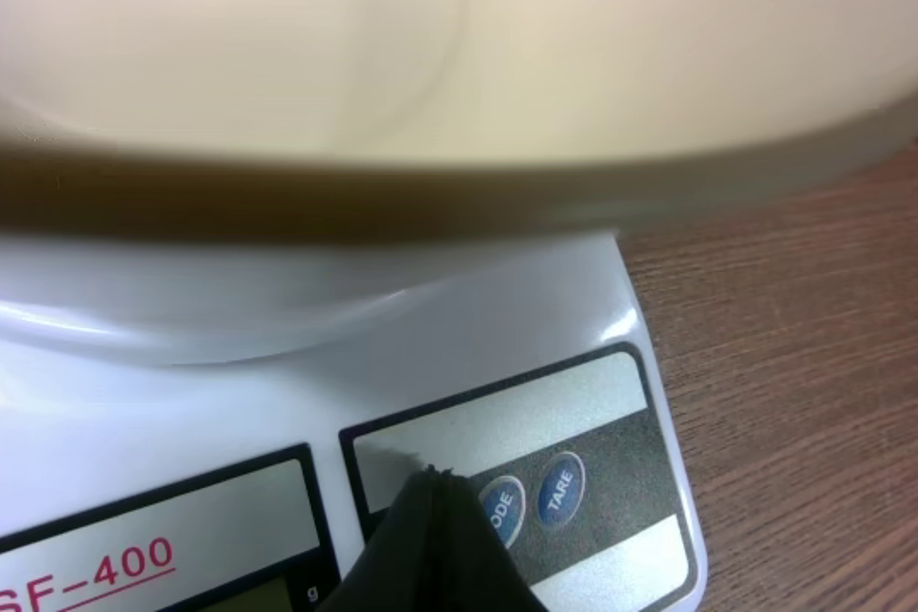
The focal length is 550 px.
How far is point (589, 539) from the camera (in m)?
0.11
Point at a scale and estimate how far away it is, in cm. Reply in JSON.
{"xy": [121, 487], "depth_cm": 7.9}
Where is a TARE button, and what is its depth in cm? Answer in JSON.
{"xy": [566, 478], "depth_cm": 10.9}
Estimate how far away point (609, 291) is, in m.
0.12
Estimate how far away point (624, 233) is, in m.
0.16
